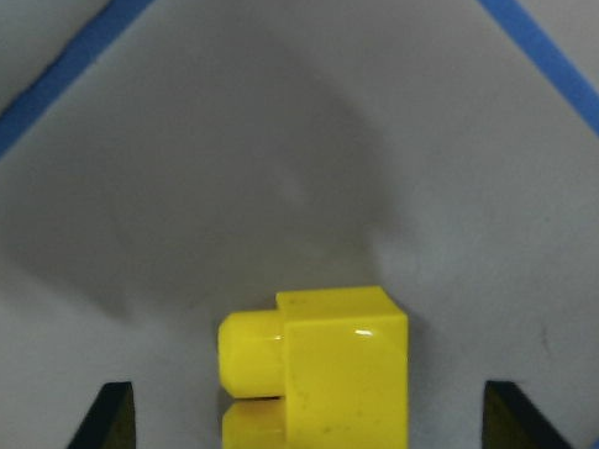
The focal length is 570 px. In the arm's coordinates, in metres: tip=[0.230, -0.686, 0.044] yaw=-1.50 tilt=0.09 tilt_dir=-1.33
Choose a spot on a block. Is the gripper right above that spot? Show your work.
Block: at (320, 381)
Where the gripper would land: (304, 371)
Error right in the image: about 0.005 m
Error up in the image: about -0.004 m
Image right, in the arm's axes = (cos(yaw), sin(yaw)) = (cos(-1.50), sin(-1.50)) = (0.071, -0.997)
Image up, in the arm's axes = (-sin(yaw), cos(yaw)) = (0.997, 0.071)
Move = error right * image right + error up * image up = 0.005 * (0.071, -0.997) + (-0.004) * (0.997, 0.071) = (-0.004, -0.005) m
New position = tip + move = (0.230, -0.686) + (-0.004, -0.005) = (0.226, -0.691) m
Length of the move = sqrt((-0.004)^2 + (-0.005)^2) = 0.006 m
Lined up (within 0.02 m)? 0.006 < 0.02, so yes
